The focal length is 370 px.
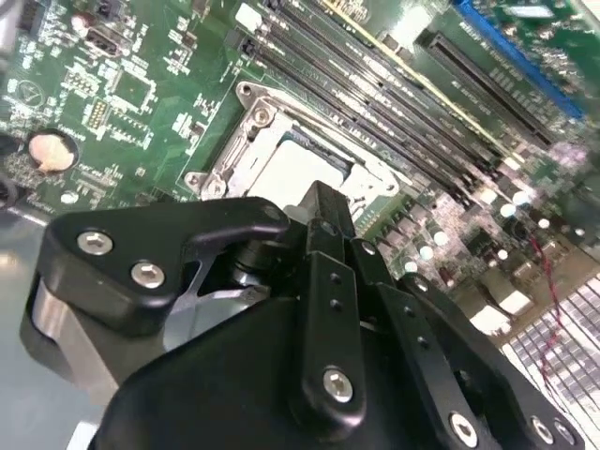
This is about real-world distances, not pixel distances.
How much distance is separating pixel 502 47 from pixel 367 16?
0.066m

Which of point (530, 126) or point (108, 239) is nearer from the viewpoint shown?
point (108, 239)

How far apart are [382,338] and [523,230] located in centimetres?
17.1

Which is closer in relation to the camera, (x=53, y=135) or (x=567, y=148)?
(x=53, y=135)

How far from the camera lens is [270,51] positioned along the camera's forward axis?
170 millimetres

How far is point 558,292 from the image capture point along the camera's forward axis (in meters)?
0.221

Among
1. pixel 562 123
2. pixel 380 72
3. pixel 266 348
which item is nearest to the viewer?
pixel 266 348

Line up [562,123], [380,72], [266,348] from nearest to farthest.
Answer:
[266,348]
[380,72]
[562,123]

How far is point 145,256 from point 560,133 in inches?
8.82

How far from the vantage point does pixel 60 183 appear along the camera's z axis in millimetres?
201

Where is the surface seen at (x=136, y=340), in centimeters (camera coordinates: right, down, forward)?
(-3.1, 2.3, 7.1)

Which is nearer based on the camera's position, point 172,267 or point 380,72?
point 172,267

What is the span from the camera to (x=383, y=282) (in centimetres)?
11.3

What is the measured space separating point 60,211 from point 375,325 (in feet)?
0.643

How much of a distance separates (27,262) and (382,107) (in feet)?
0.637

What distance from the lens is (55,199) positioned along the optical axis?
20.6cm

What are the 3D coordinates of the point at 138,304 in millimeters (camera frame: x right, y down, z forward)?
(-29, 15, 67)

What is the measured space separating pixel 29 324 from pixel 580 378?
31.7 centimetres

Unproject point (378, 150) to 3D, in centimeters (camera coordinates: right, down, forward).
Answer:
(4.3, -3.9, 20.2)

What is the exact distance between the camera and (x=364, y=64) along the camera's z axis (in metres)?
0.176

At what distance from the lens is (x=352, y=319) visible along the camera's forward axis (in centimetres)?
8.4

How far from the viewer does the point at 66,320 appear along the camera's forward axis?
71mm

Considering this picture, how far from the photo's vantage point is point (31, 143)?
18.3cm
